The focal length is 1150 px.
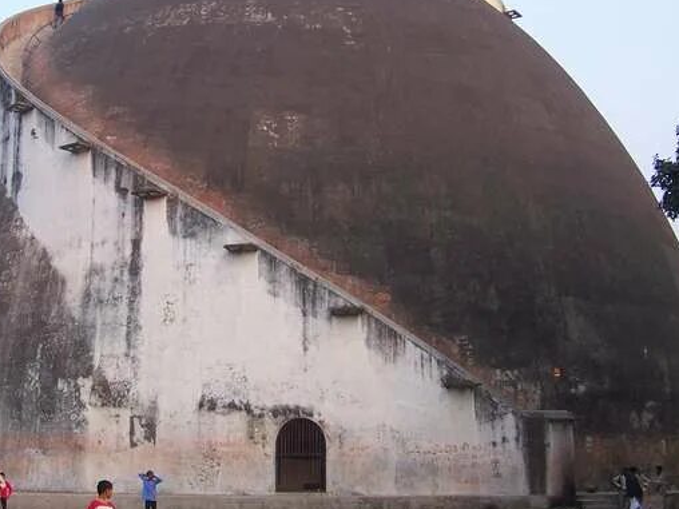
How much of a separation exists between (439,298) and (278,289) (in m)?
3.19

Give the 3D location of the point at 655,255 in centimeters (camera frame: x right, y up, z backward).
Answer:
(641, -2, -2371)

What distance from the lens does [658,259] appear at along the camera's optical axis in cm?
2371

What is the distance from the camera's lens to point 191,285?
1970cm

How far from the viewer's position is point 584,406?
21.0 metres

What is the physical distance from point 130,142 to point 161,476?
22.2 ft

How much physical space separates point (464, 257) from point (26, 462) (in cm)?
866

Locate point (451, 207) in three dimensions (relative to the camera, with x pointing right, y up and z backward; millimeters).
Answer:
(2074, 873, -21541)

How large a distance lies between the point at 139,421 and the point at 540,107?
10.7m

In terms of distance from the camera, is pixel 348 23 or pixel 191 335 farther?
pixel 348 23

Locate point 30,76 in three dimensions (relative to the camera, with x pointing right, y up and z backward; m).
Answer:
(-7.00, 4.02, -25.72)

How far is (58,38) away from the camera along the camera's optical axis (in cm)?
2661

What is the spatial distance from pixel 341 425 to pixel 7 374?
642 centimetres

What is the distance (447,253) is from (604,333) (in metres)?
3.39

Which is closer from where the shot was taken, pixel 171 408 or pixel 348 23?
pixel 171 408

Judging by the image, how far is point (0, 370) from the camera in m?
20.9

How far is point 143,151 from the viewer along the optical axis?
22.2 metres

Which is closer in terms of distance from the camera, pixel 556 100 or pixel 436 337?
pixel 436 337

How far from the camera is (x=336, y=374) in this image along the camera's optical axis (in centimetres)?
1887

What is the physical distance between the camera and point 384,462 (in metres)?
18.8

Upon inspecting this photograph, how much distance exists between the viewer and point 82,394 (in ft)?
65.4
